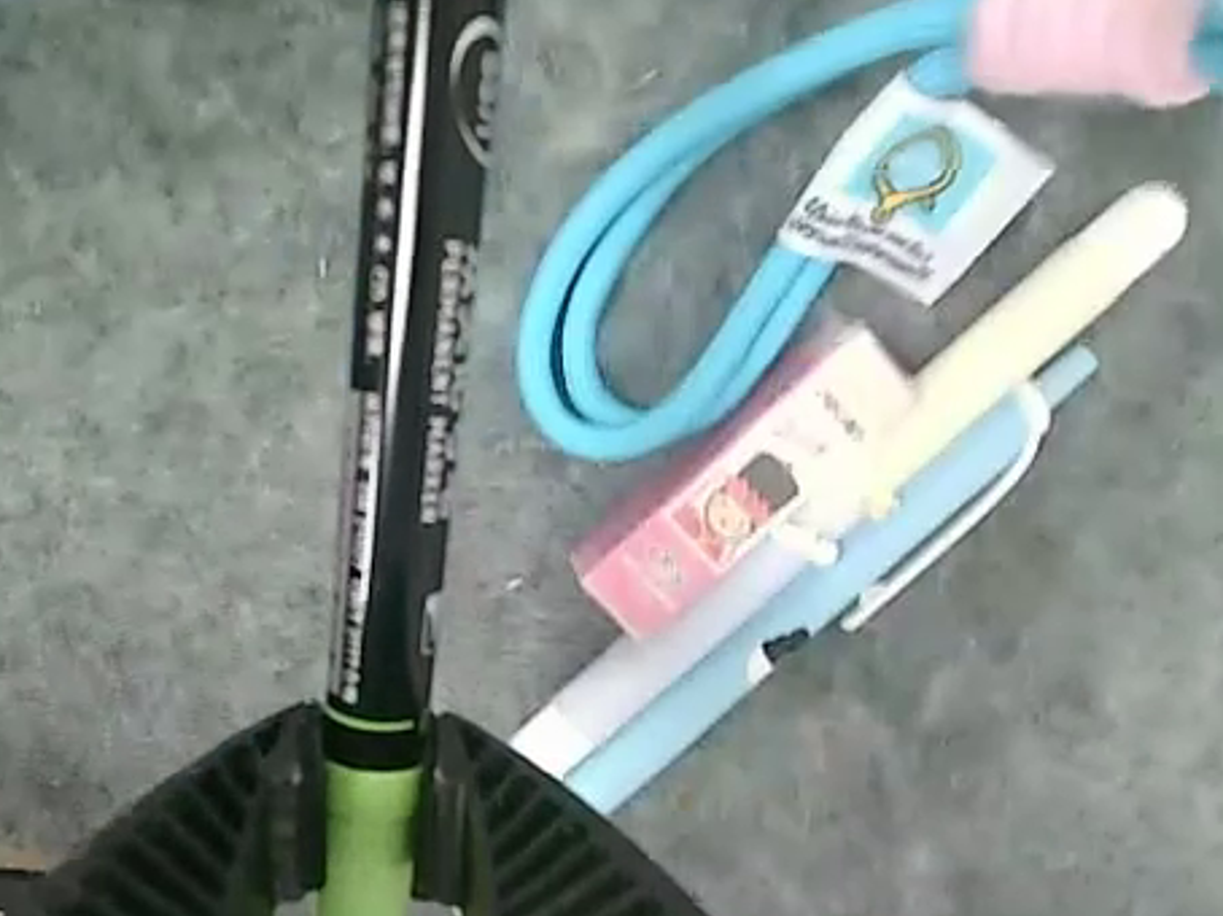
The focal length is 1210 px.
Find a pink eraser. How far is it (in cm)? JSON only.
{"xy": [839, 389], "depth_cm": 18.9}
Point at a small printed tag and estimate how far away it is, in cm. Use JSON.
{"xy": [928, 179], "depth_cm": 18.8}
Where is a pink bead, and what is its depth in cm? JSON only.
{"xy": [1089, 44], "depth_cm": 14.9}
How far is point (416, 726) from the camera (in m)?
0.13
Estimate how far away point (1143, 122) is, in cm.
19.5
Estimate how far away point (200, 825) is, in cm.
11.0
